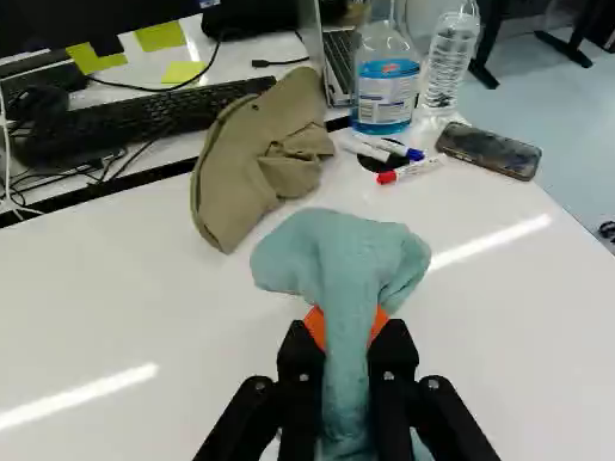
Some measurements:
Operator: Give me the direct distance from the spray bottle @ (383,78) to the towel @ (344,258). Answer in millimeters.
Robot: 408 mm.
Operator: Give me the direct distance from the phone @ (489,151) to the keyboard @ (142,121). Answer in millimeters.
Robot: 585 mm.
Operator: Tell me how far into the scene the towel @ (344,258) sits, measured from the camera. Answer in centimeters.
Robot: 13.3 cm.
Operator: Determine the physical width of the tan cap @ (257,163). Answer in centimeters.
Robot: 28.2 cm.
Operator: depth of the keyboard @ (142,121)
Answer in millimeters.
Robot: 477 mm.
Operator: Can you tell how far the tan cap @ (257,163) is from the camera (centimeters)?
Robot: 41.3 cm.
